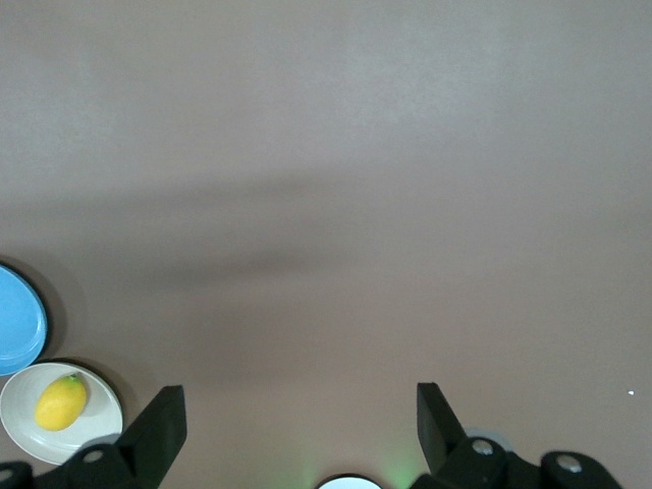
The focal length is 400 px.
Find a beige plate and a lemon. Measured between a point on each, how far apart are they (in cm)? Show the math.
Beige plate: at (20, 433), depth: about 65.6 cm
Lemon: at (61, 402), depth: about 60.5 cm
Offset in the image plane: about 12.4 cm
Depth offset = 65.6 - 60.5 = 5.1 cm
Total distance = sqrt(offset in the image plane^2 + depth offset^2) = sqrt(12.4^2 + 5.1^2) = 13.4 cm
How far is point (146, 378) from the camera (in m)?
0.648
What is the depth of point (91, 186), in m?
0.560
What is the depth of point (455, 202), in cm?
55.9
